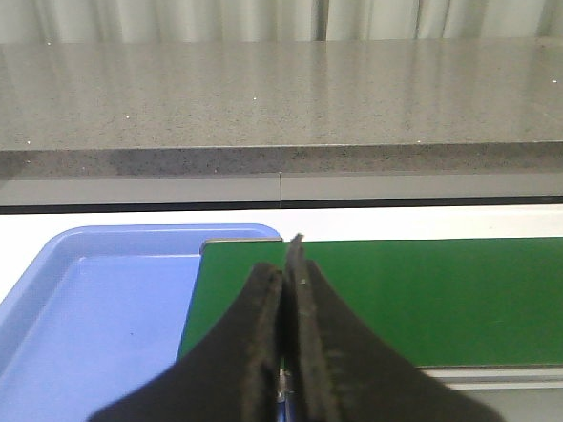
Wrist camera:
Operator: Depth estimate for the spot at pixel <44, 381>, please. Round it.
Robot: 40 centimetres
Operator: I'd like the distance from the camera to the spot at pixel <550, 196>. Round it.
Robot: 63 centimetres
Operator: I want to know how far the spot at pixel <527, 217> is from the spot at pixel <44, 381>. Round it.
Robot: 57 centimetres
